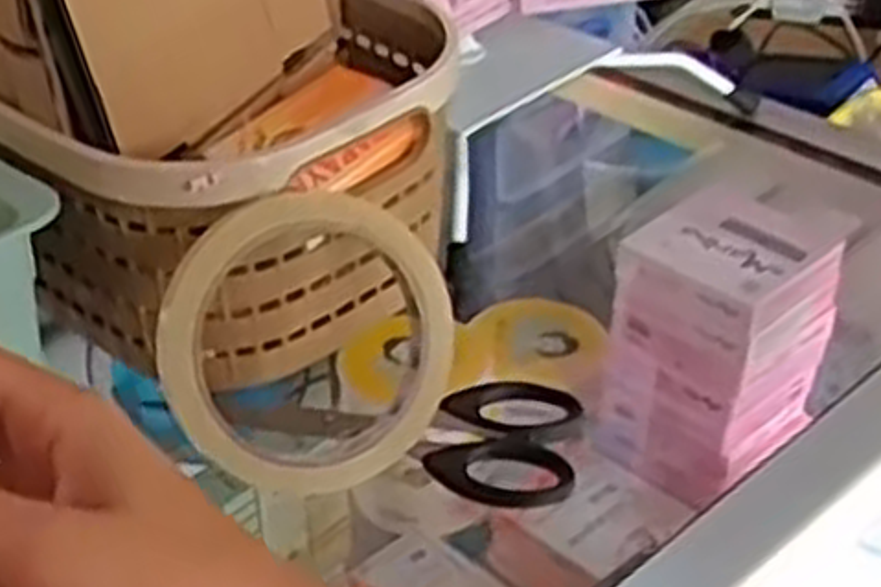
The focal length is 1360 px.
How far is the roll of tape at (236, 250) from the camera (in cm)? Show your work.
Opposite edges: (304, 191), (304, 499)
Physical size ≈ 10.0 cm
Size in pixels = 499 - 191 = 308 px
Depth = focal length * physical size / size in pixels = 1360 * 10.0 / 308 = 44.2 cm
